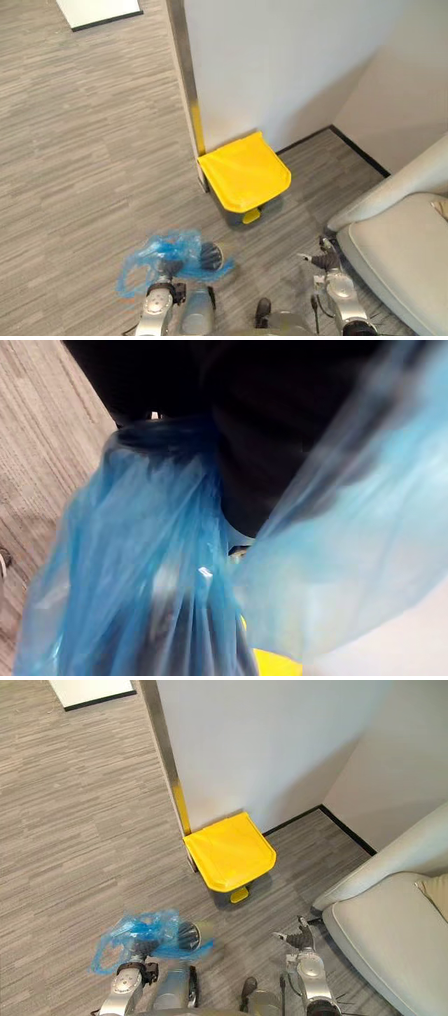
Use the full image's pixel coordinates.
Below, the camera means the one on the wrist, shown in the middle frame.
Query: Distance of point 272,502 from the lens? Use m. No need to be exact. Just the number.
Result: 0.07
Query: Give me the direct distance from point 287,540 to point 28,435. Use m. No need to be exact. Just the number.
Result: 0.64
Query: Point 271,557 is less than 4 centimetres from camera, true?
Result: No
